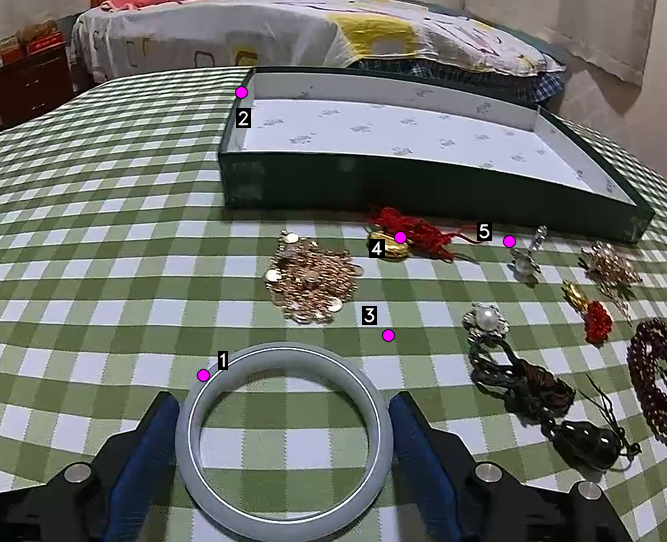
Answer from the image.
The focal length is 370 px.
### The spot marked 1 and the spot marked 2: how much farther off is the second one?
Roughly 148 millimeters farther from the camera.

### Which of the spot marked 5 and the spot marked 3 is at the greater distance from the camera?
the spot marked 5

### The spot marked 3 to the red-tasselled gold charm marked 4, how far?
They're about 60 millimeters apart.

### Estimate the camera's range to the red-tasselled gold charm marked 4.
Looks like 192 millimeters.

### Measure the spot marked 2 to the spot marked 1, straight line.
Best guess: 235 millimeters.

